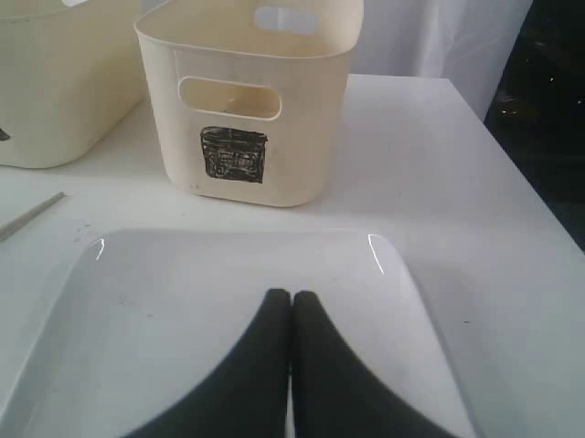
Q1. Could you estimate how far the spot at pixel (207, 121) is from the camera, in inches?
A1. Looks like 14.6 in.

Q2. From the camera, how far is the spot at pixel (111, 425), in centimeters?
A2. The spot at pixel (111, 425) sits about 25.8 cm away.

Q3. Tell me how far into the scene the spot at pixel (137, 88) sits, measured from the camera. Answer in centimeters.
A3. The spot at pixel (137, 88) sits about 59.8 cm away.

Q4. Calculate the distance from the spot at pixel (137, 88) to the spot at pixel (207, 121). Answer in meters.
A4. Somewhere around 0.276 m.

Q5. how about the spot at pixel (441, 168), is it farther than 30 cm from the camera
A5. yes

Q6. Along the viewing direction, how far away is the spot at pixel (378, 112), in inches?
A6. Somewhere near 24.1 in.

